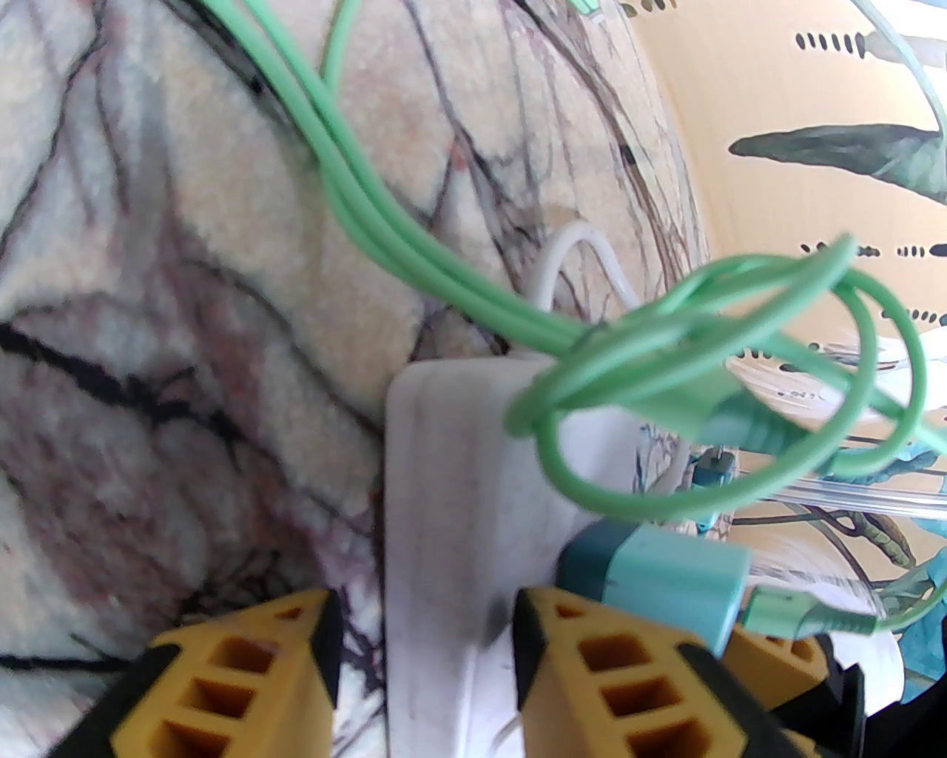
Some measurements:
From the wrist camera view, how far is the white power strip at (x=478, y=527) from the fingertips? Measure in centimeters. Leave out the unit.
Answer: 2.1
